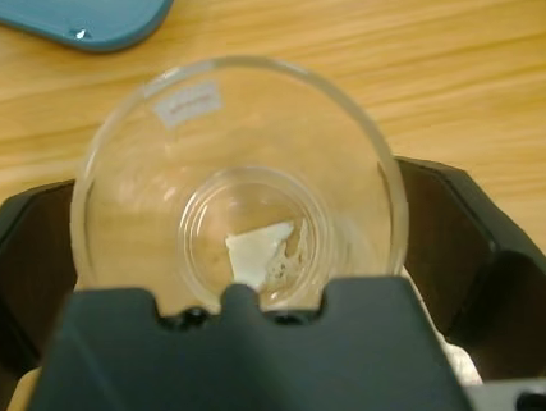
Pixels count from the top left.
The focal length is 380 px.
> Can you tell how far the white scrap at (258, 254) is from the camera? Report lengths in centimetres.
~16.0 centimetres
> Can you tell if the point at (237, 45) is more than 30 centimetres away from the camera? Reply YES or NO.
NO
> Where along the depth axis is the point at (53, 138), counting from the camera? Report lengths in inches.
~6.7 inches
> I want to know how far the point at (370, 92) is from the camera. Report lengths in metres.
~0.174 metres
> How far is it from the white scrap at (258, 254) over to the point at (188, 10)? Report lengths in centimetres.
~12.2 centimetres
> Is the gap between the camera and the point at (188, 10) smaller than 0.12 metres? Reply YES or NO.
NO
